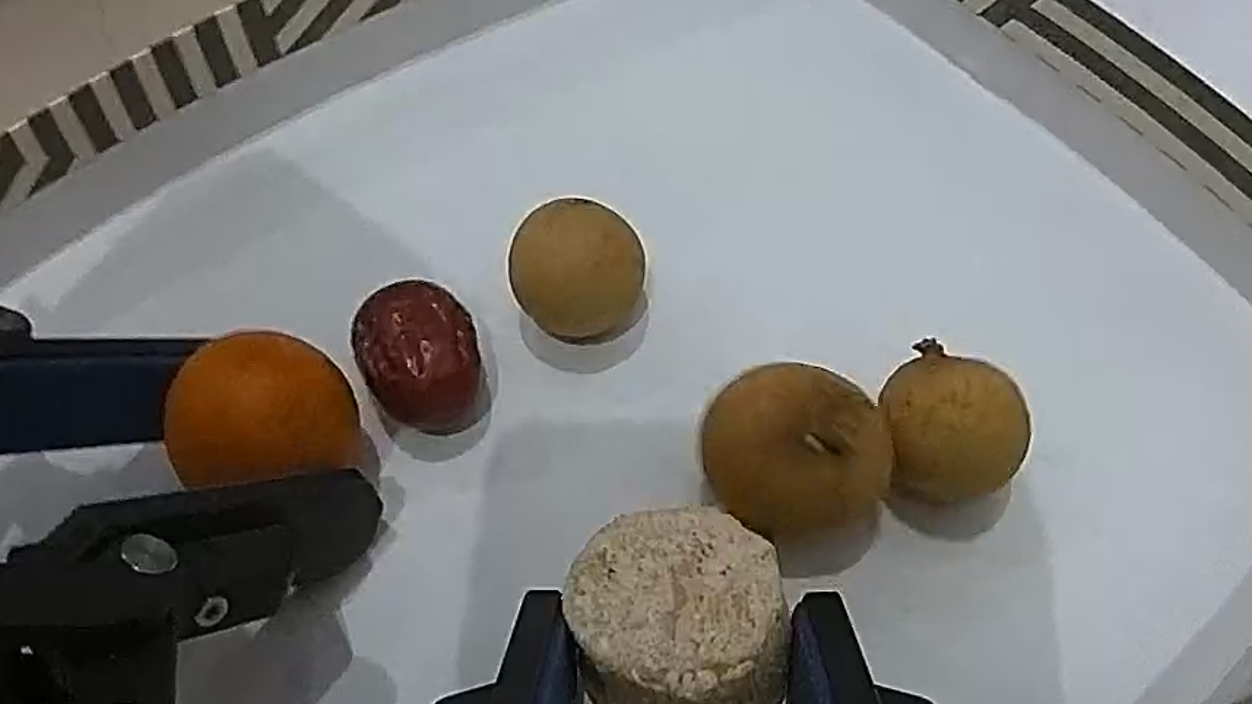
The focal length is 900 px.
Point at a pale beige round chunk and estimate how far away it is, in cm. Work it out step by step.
Pixel: (677, 625)
Edge pixels: (582, 663), (789, 613)
Size in pixels = sqrt((789 - 582)**2 + (663 - 613)**2) = 213 px
True size ~ 2.7 cm
Depth = focal length * true size / size in pixels = 900 * 2.7 / 213 = 11.4 cm
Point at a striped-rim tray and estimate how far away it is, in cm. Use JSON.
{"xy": [1214, 117], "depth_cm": 15.4}
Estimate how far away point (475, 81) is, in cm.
20.5
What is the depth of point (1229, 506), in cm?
13.8
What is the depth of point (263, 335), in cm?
13.0
